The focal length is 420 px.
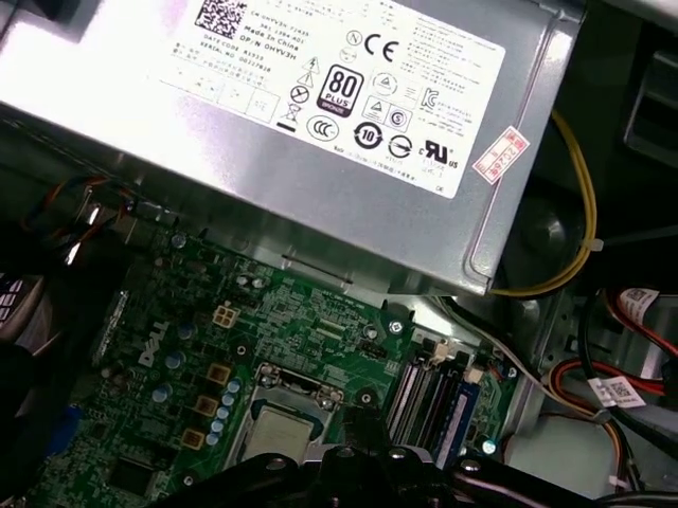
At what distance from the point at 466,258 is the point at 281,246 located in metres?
0.11

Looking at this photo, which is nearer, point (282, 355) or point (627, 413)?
point (627, 413)

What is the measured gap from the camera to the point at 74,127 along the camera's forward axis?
98 millimetres

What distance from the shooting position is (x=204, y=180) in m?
0.10

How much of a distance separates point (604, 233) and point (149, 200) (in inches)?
10.79

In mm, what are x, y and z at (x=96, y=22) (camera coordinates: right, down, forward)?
(-58, -57, 99)

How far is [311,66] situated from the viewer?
4.06 inches

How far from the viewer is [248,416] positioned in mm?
226

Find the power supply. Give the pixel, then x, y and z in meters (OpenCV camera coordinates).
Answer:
(318,128), at (-0.005, -0.032, 0.102)

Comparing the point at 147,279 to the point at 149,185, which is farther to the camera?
the point at 147,279

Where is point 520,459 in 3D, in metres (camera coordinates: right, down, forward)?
(0.111, 0.123, 0.255)

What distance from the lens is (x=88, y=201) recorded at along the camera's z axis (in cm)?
19.7

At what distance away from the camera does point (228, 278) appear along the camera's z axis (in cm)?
23.9

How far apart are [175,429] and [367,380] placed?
0.11m

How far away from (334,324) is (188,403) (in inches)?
3.63

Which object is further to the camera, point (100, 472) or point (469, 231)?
point (100, 472)

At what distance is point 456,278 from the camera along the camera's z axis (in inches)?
4.02

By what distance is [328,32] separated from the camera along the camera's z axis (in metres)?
0.10
